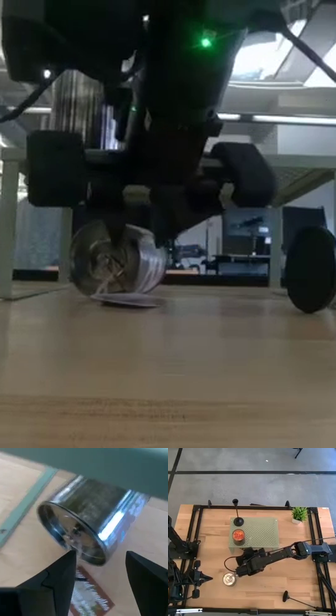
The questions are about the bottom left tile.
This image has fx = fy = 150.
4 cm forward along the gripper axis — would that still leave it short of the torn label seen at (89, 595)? nope
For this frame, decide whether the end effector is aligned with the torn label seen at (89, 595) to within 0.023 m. nope
